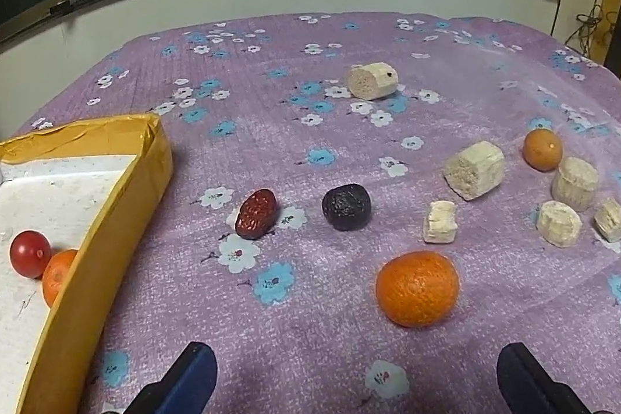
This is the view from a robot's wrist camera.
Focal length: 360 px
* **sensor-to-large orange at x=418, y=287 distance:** 13.6 cm.
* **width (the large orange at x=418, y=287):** 3.4 cm.
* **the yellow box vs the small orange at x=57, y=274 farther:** The yellow box.
